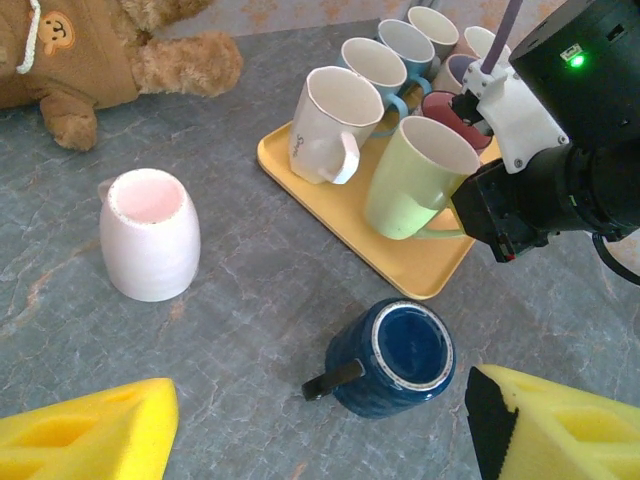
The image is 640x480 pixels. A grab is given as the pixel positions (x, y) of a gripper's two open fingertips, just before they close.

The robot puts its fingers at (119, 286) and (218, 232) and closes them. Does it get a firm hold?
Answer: No

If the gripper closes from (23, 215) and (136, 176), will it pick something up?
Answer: No

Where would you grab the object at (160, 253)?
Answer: [[94, 247], [197, 203]]

